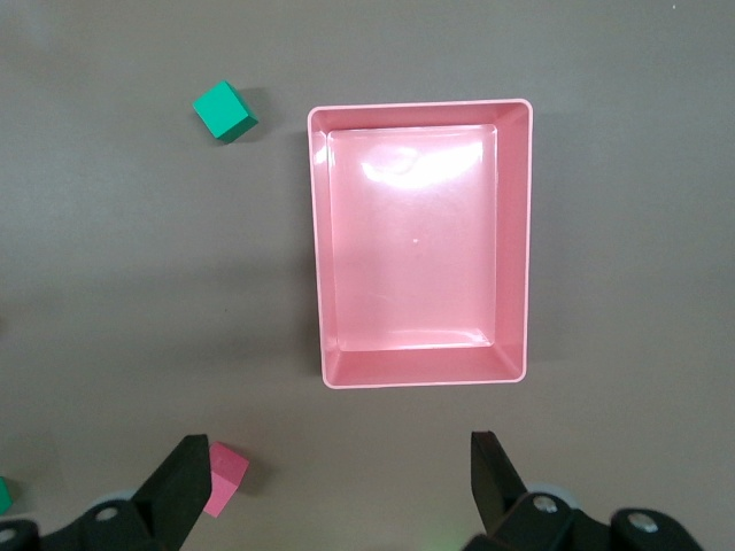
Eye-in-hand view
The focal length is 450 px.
For the green cube at [225, 114], is its width over 28 millimetres? Answer yes or no.
Answer:
Yes.
how far away is the green cube at [225, 114] from the camera in this shot
Answer:
It's roughly 522 millimetres from the lens.
